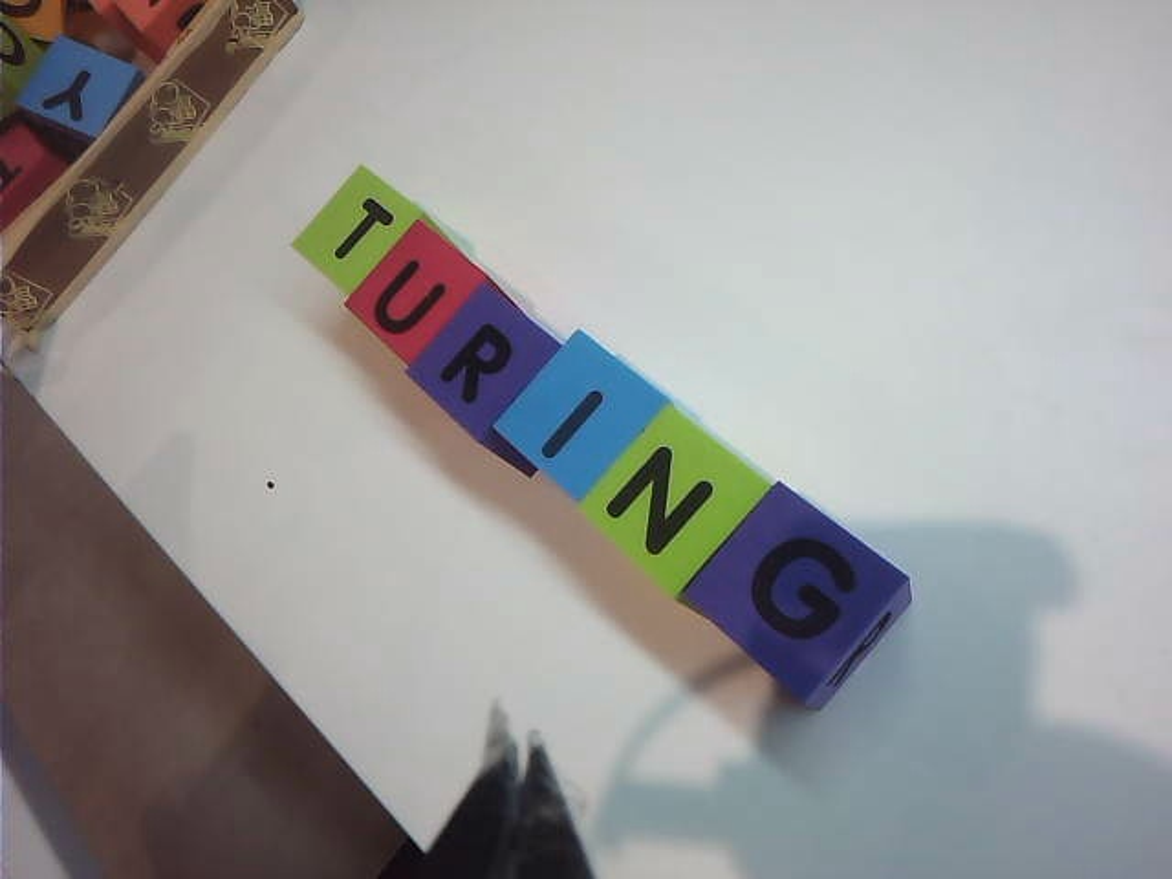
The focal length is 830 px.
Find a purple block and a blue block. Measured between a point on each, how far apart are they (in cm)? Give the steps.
Purple block: pixel (795, 586), depth ≈ 26.2 cm
Blue block: pixel (588, 403), depth ≈ 30.9 cm
Offset in the image plane ≈ 8.9 cm
Depth offset = 30.9 - 26.2 = 4.7 cm
Straight-line distance = sqrt(offset in the image plane^2 + depth offset^2) = sqrt(8.9^2 + 4.7^2) = 10.1 cm
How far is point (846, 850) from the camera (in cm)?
27.9
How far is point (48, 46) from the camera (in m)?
0.509
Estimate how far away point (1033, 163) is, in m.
0.331
